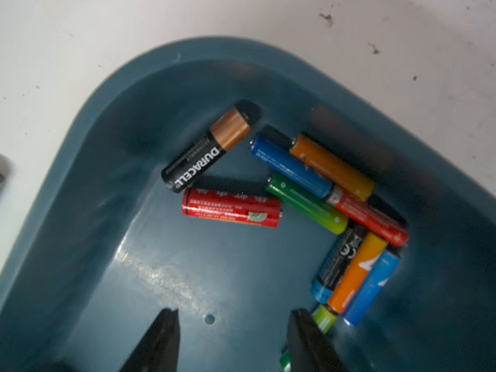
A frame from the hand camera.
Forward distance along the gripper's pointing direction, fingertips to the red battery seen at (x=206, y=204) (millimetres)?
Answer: about 52 millimetres
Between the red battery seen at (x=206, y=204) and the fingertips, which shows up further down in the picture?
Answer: the fingertips
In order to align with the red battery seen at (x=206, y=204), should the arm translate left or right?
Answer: left
